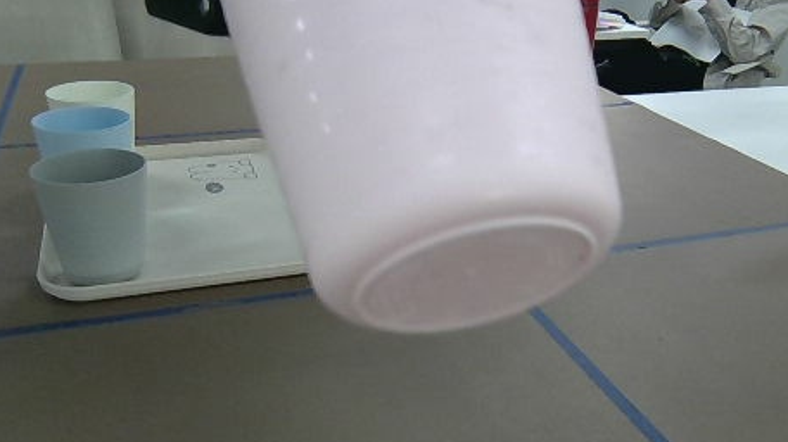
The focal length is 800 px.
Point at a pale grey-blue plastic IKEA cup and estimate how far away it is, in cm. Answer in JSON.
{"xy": [90, 190], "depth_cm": 53.8}
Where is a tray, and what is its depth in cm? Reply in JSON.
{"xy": [216, 209], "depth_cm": 71.0}
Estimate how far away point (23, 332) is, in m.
0.523
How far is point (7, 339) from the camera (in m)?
0.516
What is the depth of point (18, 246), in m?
0.637
